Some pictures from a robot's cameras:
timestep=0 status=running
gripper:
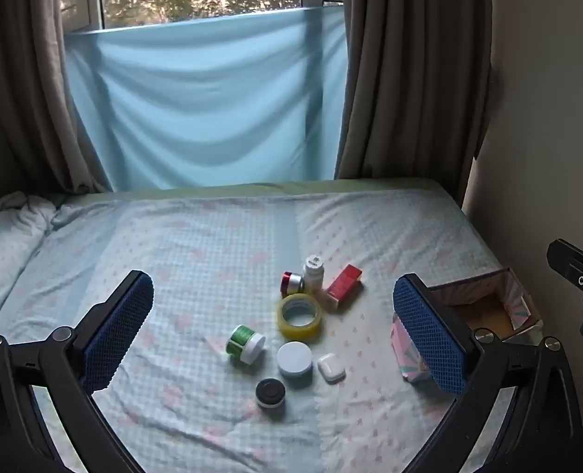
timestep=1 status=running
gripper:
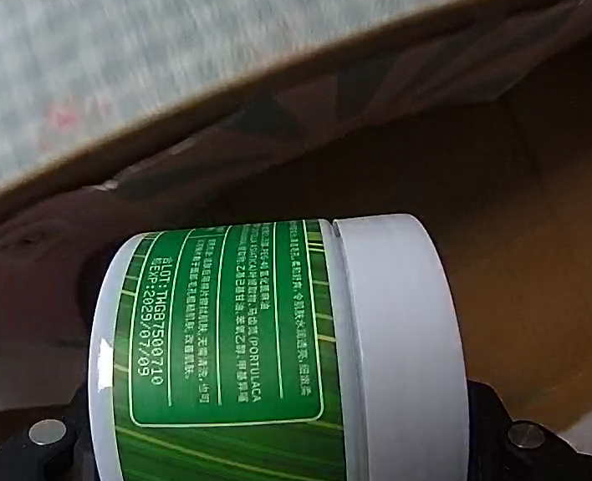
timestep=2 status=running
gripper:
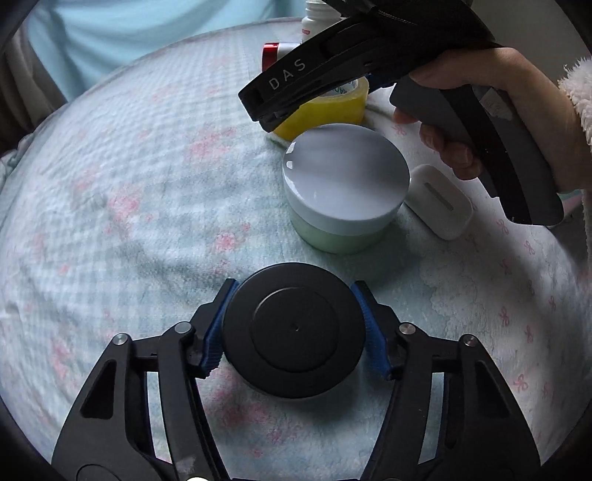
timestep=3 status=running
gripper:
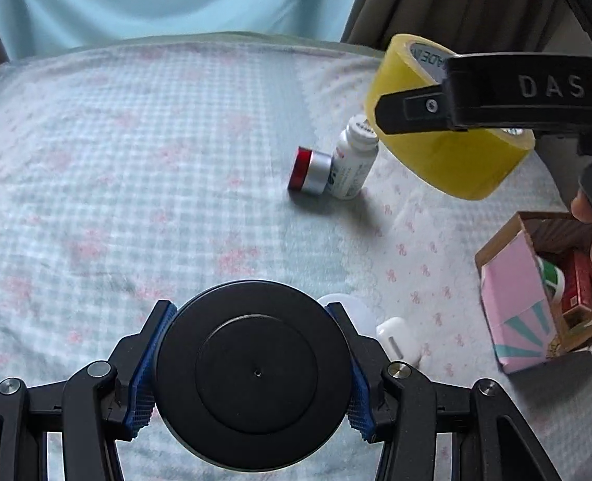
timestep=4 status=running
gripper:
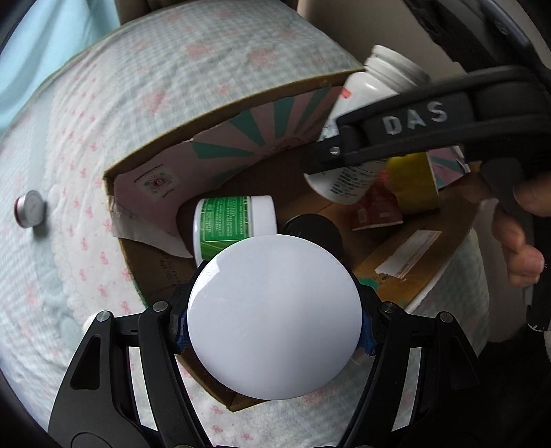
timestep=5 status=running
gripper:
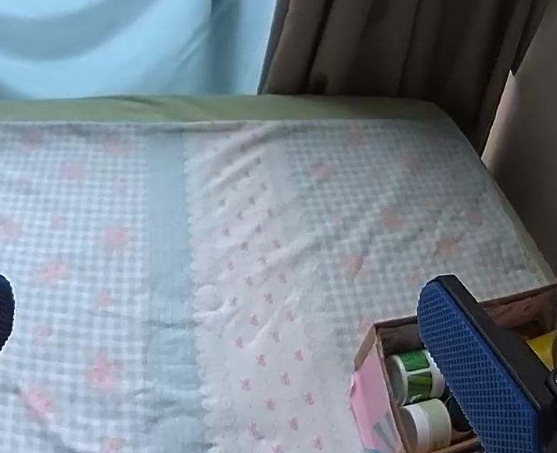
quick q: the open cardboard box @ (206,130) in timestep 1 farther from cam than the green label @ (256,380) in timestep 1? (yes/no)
Yes.

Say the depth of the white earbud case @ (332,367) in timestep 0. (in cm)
53.5 centimeters.

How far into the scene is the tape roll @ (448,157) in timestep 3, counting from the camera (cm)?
13.0 centimeters.

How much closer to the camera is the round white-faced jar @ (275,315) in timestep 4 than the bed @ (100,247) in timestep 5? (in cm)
60.3 centimeters.

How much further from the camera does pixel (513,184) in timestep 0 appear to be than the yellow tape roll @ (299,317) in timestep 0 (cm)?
12.8 centimeters.

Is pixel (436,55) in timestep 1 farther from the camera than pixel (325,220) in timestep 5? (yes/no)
No.

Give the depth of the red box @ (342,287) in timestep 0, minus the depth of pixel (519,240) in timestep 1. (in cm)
43.1 centimeters.

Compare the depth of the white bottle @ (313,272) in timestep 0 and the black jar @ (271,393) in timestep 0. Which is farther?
The white bottle.

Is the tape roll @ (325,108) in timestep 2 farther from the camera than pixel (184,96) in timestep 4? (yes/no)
No.

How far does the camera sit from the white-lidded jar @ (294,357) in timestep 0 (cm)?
53.0 centimeters.

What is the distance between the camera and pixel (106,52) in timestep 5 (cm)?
105.3 centimeters.

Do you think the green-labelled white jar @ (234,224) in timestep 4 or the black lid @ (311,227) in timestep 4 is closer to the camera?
The green-labelled white jar.

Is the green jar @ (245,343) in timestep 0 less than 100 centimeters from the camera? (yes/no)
Yes.

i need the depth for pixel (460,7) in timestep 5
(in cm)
94.2 centimeters.

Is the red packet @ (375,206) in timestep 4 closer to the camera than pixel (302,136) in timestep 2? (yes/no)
No.

